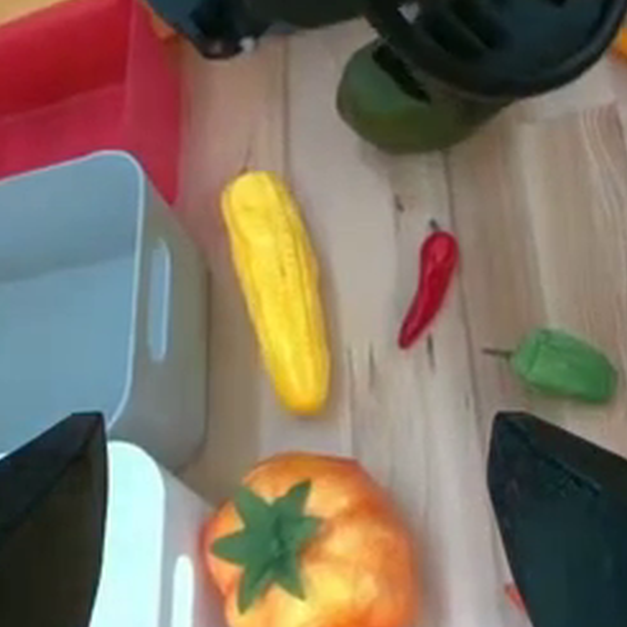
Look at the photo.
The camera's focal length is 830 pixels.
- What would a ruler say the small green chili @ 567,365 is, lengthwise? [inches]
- close to 1.6 inches
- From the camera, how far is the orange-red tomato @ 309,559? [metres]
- Looks like 0.286 metres.
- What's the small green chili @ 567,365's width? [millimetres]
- 26 millimetres
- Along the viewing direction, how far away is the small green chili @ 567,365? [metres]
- The camera is 0.315 metres from the small green chili @ 567,365.
